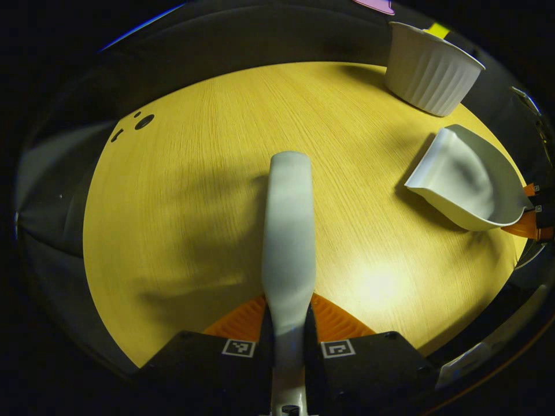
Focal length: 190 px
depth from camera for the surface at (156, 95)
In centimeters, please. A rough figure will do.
28cm

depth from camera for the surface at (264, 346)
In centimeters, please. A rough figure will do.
6cm

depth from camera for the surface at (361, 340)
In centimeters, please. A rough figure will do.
6cm

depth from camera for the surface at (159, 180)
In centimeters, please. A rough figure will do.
21cm

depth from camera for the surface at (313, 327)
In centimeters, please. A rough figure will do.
8cm

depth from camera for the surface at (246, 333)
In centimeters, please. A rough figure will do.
8cm

